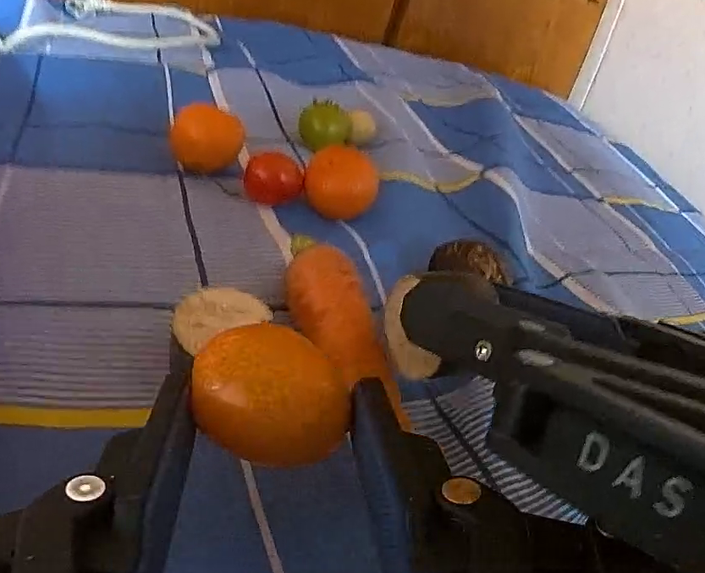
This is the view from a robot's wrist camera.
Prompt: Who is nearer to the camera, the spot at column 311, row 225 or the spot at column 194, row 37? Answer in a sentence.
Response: The spot at column 311, row 225 is nearer.

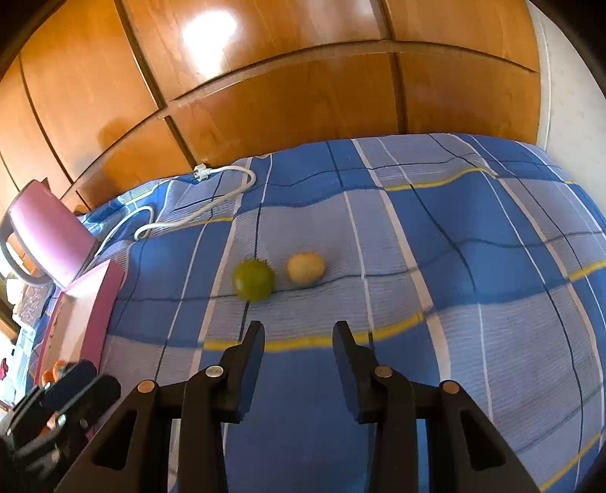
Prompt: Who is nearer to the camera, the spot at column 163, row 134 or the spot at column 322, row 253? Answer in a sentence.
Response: The spot at column 322, row 253 is nearer.

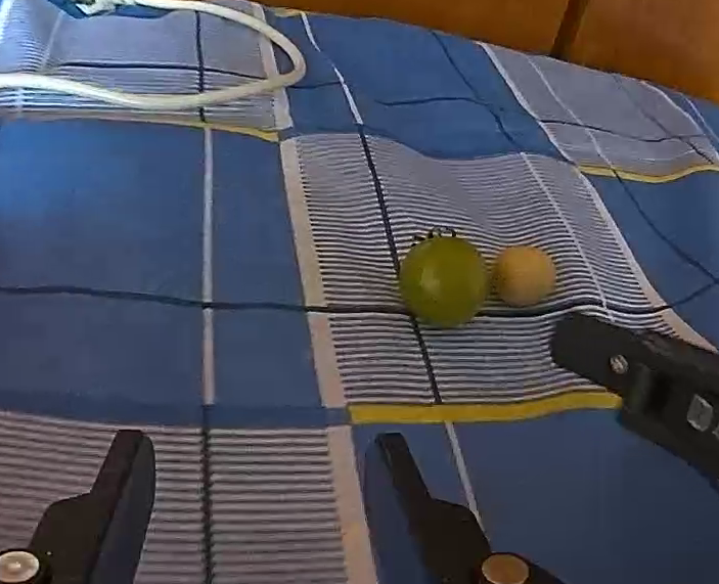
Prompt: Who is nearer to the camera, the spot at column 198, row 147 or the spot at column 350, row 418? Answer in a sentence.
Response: The spot at column 350, row 418 is nearer.

